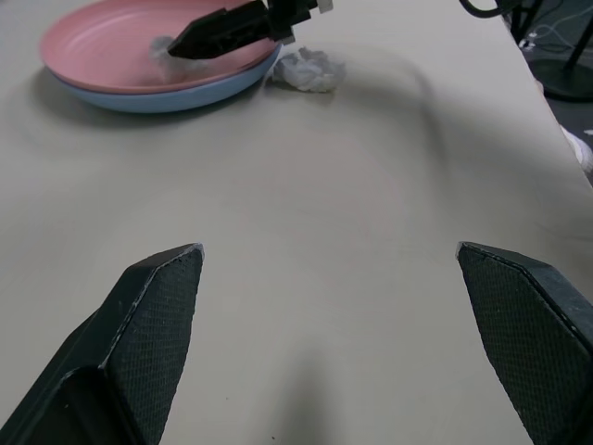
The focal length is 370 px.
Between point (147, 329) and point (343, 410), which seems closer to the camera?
point (147, 329)

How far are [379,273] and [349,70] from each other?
215mm

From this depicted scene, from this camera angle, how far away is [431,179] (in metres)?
0.220

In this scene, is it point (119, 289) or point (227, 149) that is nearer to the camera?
point (119, 289)

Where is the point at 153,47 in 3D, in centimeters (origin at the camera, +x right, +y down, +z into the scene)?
(-10.9, -13.6, 27.7)

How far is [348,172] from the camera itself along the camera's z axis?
0.225m

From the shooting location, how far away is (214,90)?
25.8 cm

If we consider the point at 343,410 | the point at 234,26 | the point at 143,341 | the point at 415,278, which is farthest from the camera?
the point at 234,26

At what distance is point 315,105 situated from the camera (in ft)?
0.919

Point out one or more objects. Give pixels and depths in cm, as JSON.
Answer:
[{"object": "blue plate", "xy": [139, 97], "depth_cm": 24.1}]

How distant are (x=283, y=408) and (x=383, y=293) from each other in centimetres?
6.5

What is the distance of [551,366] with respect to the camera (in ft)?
0.210

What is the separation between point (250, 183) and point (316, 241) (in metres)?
0.060

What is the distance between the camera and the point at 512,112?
0.893 ft

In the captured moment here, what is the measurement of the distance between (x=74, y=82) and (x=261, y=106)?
0.422 feet

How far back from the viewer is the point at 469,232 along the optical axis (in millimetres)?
190

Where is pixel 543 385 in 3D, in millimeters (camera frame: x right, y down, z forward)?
(46, 30, 66)

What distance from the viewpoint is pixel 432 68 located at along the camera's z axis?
0.320m
